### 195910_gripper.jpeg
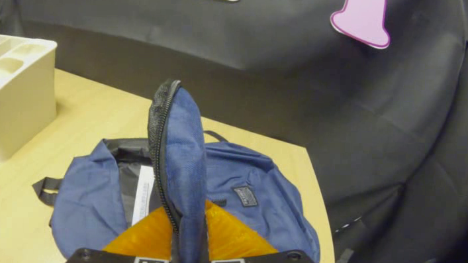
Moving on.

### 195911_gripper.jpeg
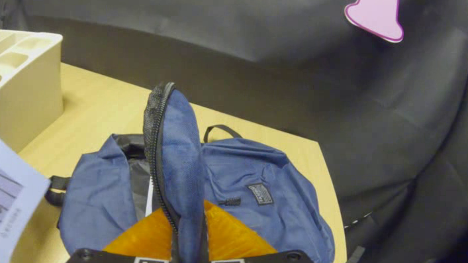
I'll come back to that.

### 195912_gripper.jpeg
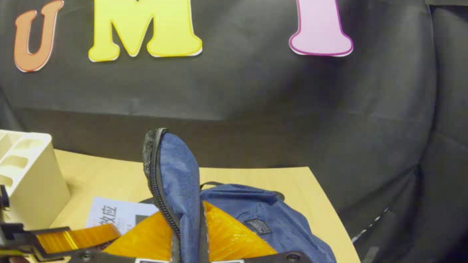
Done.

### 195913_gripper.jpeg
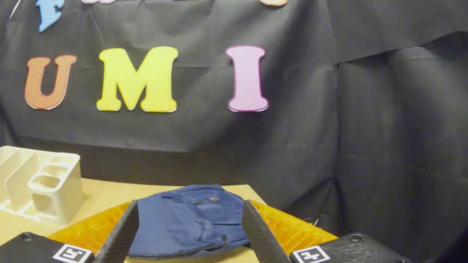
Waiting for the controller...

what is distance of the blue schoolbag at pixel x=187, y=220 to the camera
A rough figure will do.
46 centimetres
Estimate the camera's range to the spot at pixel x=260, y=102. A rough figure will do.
87 centimetres
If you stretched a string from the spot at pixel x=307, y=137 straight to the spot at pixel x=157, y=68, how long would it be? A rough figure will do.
71 centimetres
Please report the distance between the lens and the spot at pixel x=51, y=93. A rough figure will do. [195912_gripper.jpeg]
54 centimetres
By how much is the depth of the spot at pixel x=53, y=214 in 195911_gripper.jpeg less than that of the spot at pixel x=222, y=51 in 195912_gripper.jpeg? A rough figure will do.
29 centimetres
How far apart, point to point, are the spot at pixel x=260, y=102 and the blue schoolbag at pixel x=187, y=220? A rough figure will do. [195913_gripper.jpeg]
58 centimetres
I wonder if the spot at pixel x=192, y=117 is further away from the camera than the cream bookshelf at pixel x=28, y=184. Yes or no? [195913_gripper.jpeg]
yes
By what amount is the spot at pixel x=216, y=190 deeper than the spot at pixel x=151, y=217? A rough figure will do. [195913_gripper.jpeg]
15 centimetres
